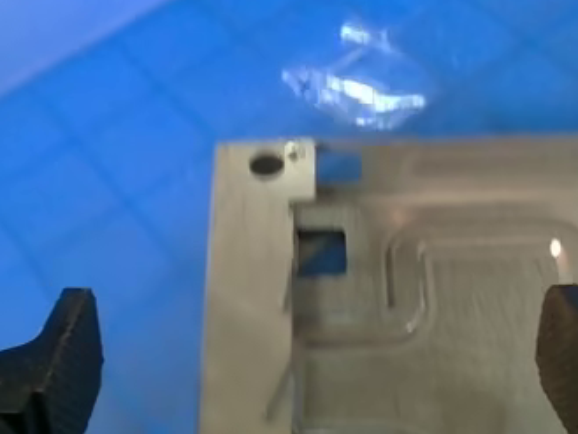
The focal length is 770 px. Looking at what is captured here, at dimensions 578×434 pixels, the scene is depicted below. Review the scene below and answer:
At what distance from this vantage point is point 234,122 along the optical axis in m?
0.33

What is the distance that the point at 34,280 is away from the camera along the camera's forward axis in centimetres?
28.4

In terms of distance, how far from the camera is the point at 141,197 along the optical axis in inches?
11.99

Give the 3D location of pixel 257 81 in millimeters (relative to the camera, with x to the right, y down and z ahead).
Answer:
(-14, -59, 340)

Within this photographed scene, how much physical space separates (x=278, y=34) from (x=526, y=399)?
0.671 feet

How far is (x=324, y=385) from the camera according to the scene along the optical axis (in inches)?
9.22

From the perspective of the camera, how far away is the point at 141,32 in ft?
1.22

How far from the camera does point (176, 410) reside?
244mm

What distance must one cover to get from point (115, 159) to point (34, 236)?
0.155ft

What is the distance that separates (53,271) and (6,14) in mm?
125

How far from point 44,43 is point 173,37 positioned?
59 mm

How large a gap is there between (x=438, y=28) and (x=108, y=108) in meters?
0.15

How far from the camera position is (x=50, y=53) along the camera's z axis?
360 mm

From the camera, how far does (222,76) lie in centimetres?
34.5

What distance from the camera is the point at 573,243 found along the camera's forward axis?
26.0cm

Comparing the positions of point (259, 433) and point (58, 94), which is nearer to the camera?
point (259, 433)

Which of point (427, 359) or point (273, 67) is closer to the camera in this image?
point (427, 359)

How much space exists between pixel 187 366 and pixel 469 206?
112mm

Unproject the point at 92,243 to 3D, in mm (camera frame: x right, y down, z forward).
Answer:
(-76, 10, 293)

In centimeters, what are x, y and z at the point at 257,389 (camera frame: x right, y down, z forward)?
(-0.9, 5.0, 21.9)
